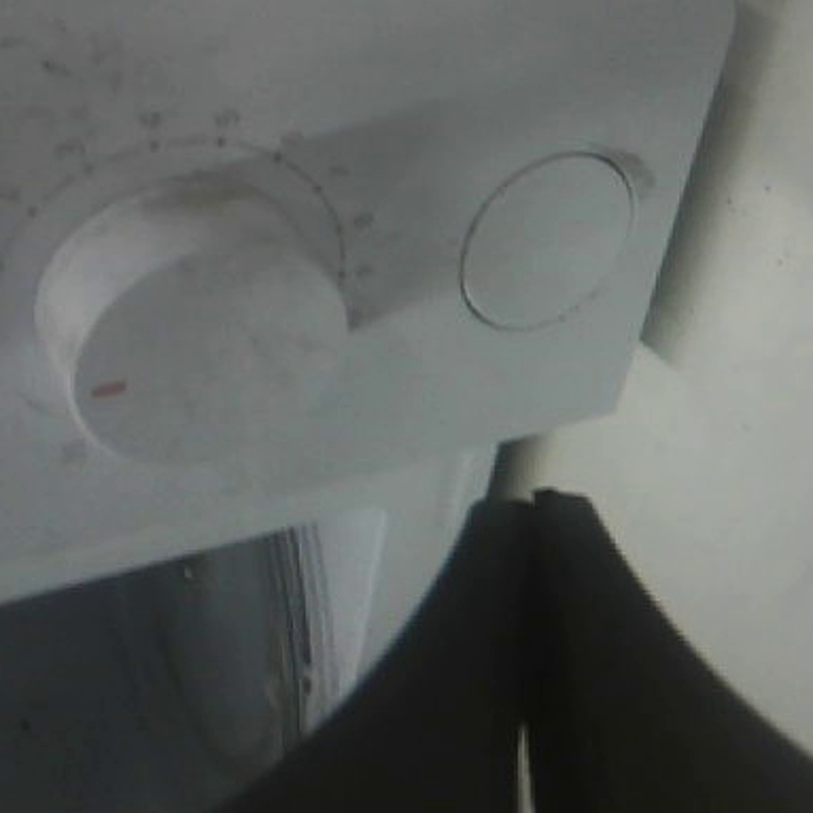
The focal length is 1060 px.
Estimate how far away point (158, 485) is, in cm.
16.7
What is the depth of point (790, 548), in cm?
20.6
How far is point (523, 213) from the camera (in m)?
0.176
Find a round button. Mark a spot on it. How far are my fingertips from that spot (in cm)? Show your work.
Where the fingertips would meet: pixel (525, 573), depth: about 12.0 cm
Round button: pixel (546, 240), depth: about 18.2 cm
Ahead = object depth - fingertip depth = 18.2 - 12.0 = 6.2 cm
Right of the fingertips: about 0.4 cm
Down from the fingertips: about -4.1 cm
Total distance = sqrt(ahead^2 + right^2 + down^2) = sqrt(6.2^2 + 0.4^2 + (-4.1)^2) = 7.4 cm
